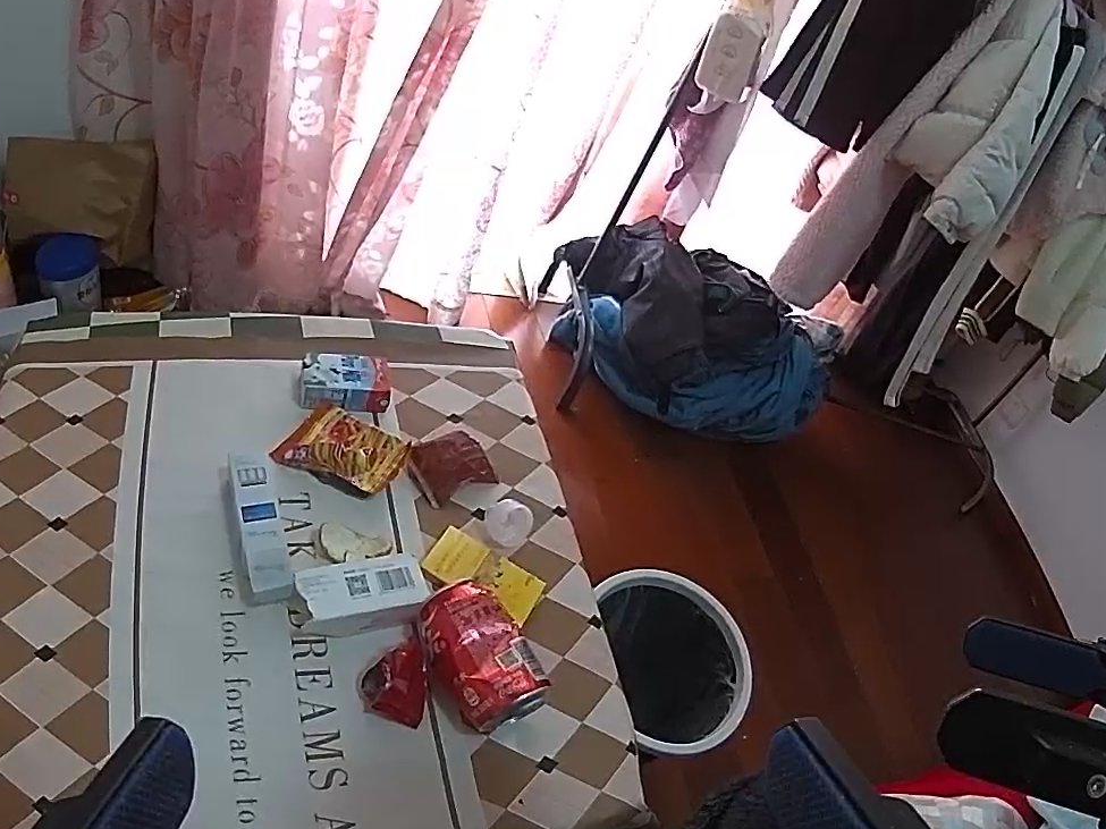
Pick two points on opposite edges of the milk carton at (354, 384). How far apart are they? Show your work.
Real size ≈ 8.8 cm
Endpoints: (299, 377), (389, 389)
Size in the image = √((389 - 299)² + (389 - 377)²) = 91 px
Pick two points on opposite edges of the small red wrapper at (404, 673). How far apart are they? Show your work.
Real size ≈ 6.2 cm
Endpoints: (383, 717), (419, 644)
Size in the image = √((419 - 383)² + (717 - 644)²) = 81 px
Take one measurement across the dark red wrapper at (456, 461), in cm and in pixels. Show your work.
Real size ≈ 7.5 cm
Endpoints: (414, 481), (484, 449)
Size in the image = √((484 - 414)² + (481 - 449)²) = 77 px
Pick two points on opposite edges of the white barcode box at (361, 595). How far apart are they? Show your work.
Real size ≈ 10.0 cm
Endpoints: (302, 605), (428, 584)
Size in the image = √((428 - 302)² + (605 - 584)²) = 128 px
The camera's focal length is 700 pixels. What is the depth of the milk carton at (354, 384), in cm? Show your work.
Distance = focal length × real size / size in the image = 700 × 8.8 / 91 = 67.7 cm
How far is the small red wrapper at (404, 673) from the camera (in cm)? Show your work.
Distance = focal length × real size / size in the image = 700 × 6.2 / 81 = 53.6 cm
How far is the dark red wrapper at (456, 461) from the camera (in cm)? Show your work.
Distance = focal length × real size / size in the image = 700 × 7.5 / 77 = 68.2 cm
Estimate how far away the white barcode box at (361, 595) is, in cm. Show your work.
Distance = focal length × real size / size in the image = 700 × 10.0 / 128 = 54.7 cm
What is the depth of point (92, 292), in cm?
113.4
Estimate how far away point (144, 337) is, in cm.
66.4
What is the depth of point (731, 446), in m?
1.530
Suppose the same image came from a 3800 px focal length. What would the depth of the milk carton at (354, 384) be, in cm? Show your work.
Distance = focal length × real size / size in the image = 3800 × 8.8 / 91 = 367.5 cm
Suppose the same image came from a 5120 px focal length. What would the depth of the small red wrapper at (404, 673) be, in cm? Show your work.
Distance = focal length × real size / size in the image = 5120 × 6.2 / 81 = 391.9 cm
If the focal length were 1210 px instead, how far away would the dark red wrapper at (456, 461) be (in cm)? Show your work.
Distance = focal length × real size / size in the image = 1210 × 7.5 / 77 = 117.9 cm
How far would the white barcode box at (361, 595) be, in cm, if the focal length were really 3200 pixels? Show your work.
Distance = focal length × real size / size in the image = 3200 × 10.0 / 128 = 250.0 cm
